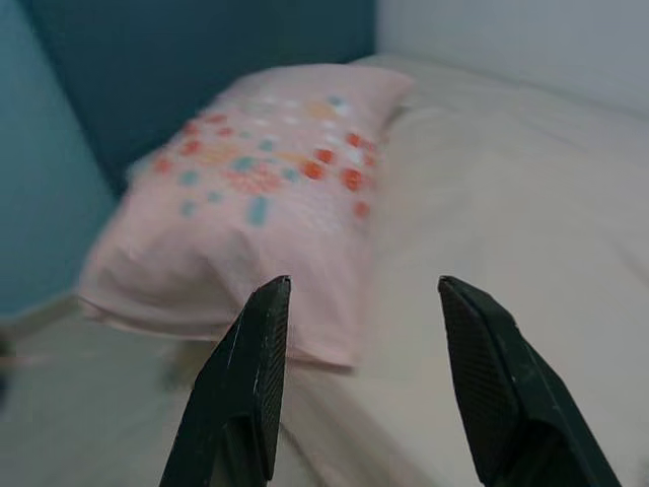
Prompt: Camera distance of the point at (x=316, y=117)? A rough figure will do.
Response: around 61 cm

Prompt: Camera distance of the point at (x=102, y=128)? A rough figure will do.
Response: around 89 cm

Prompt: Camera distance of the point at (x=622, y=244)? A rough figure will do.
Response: around 55 cm

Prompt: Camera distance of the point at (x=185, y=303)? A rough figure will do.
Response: around 53 cm

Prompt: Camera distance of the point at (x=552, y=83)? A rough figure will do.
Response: around 94 cm

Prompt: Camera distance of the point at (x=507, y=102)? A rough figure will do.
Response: around 91 cm

